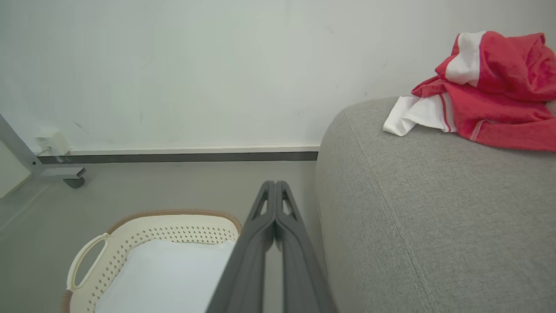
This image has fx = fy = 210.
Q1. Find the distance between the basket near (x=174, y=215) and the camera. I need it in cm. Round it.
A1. 47 cm

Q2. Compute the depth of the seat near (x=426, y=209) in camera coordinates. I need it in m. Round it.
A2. 0.21 m

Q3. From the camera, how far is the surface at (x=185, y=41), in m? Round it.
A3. 0.58 m

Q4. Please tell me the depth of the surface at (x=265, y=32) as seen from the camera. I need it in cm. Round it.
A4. 55 cm

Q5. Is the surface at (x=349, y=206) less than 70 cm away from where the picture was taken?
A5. yes

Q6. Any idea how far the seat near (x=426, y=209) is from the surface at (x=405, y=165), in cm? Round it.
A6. 7 cm

